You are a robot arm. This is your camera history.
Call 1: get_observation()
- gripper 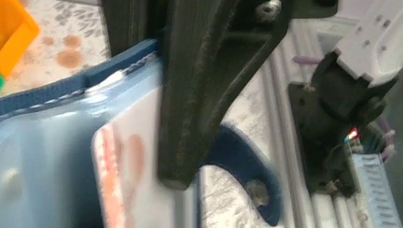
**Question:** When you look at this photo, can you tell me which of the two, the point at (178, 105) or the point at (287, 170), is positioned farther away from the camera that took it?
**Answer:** point at (287, 170)

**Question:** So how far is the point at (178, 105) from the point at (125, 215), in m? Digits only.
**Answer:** 0.029

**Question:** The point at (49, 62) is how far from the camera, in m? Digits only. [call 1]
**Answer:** 0.597

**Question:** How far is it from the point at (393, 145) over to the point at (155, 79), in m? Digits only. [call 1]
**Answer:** 0.610

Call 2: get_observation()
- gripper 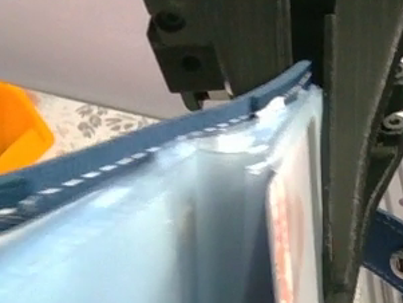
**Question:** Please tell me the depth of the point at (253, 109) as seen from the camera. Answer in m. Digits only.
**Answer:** 0.101

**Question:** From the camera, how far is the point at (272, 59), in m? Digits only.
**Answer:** 0.145

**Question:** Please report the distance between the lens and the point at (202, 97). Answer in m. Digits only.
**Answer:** 0.204

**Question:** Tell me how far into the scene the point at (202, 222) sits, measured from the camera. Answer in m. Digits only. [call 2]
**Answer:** 0.088

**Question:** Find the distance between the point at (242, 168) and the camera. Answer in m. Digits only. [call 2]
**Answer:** 0.086

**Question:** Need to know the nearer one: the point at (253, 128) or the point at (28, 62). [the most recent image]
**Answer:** point at (253, 128)

